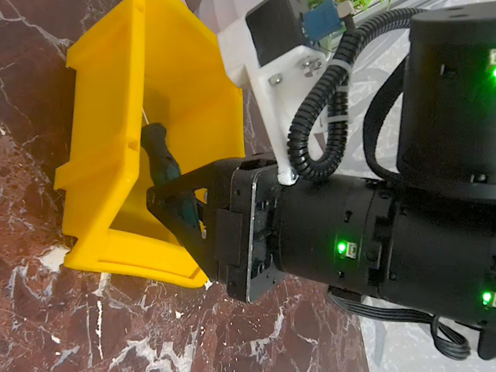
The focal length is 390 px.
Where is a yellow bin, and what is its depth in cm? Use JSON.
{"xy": [168, 80], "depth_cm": 32.7}
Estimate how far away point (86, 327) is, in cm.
25.3
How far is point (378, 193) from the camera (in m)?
0.183
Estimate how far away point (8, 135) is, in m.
0.240
